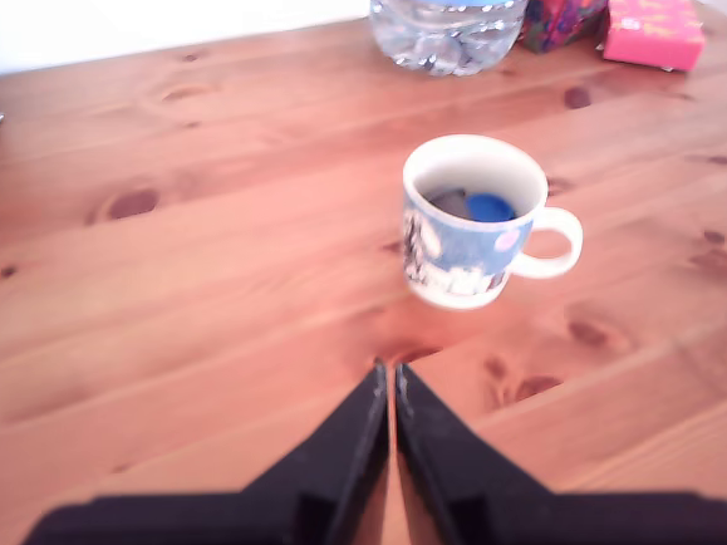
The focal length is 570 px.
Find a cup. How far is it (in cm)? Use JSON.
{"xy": [461, 261], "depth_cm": 32.3}
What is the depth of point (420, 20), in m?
0.511
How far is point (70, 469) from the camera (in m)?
0.281
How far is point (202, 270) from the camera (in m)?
0.373
